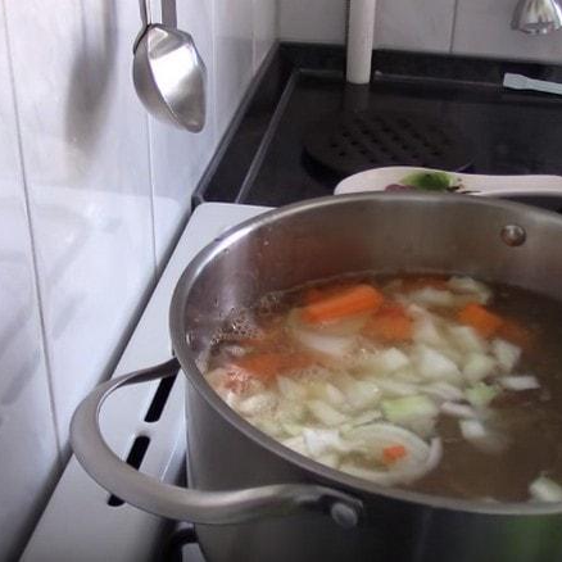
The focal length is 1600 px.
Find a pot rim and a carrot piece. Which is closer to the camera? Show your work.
Pot rim: at (436, 501), depth ≈ 58.2 cm
Carrot piece: at (344, 304), depth ≈ 81.2 cm
Comparison: 58.2 < 81.2
Answer: pot rim
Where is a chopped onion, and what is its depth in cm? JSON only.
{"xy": [391, 438], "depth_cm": 72.1}
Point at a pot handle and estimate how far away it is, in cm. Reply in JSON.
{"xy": [184, 495], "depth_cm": 59.6}
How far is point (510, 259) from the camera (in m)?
0.823
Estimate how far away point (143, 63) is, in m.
0.772
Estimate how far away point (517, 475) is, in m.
0.703
